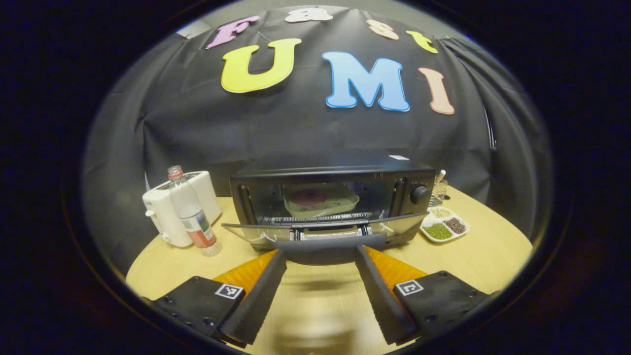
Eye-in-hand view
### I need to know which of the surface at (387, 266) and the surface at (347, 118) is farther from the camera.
the surface at (347, 118)

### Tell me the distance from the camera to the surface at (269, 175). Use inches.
about 9.6 in

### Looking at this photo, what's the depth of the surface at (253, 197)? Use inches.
about 10.9 in

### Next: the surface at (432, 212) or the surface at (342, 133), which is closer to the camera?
the surface at (432, 212)

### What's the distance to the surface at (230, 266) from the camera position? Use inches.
about 10.4 in

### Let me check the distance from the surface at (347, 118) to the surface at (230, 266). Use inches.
about 25.0 in

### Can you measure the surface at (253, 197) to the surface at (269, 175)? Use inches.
about 2.7 in

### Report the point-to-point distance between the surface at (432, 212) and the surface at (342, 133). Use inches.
about 17.6 in

